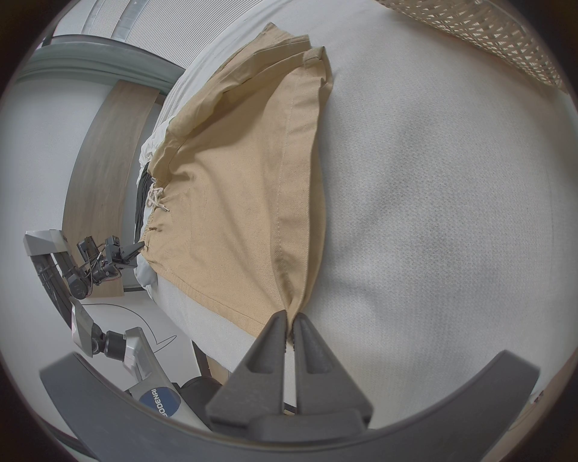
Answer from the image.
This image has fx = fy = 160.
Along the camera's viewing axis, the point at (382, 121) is 0.078 meters out.
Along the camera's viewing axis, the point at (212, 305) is 0.164 meters out.
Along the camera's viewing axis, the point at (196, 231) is 0.193 meters out.
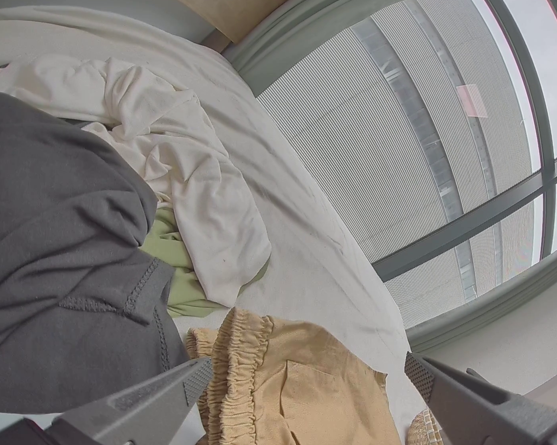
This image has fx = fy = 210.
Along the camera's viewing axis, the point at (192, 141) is 0.198 meters out.
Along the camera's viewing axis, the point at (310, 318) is 0.300 meters out.
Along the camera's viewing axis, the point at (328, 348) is 0.221 meters out.
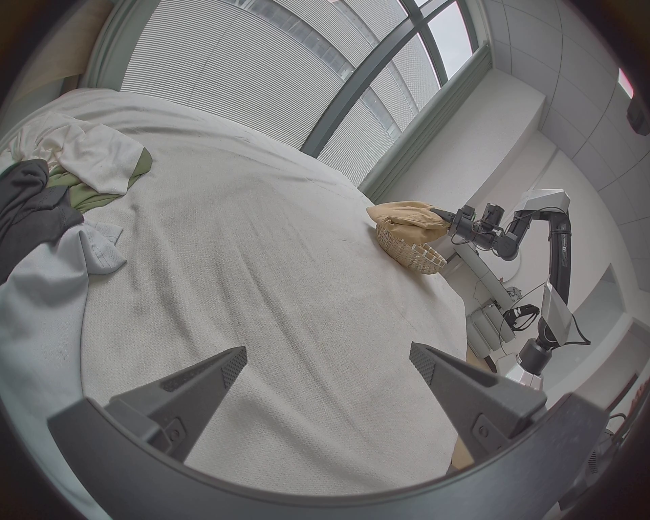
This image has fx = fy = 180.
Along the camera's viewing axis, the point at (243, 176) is 0.331 meters out.
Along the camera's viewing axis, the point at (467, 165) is 1.384 meters out.
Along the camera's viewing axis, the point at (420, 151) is 1.617 meters out.
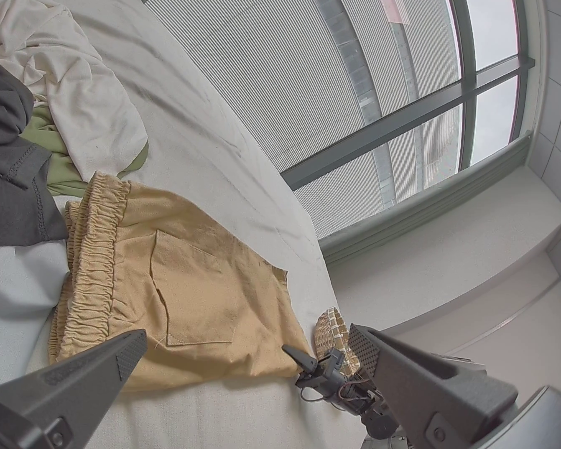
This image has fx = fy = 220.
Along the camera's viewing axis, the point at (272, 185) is 0.966 meters out.
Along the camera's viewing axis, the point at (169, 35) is 0.615 meters out.
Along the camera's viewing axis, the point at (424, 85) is 1.229 meters out.
